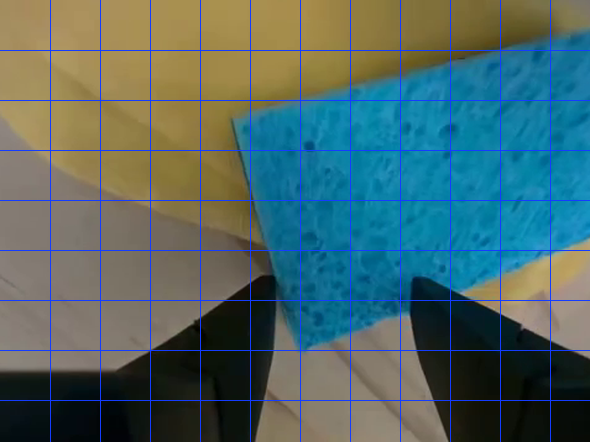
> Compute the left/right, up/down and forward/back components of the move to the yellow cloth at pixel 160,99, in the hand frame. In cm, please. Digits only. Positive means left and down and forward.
[4.6, -5.0, 0.4]
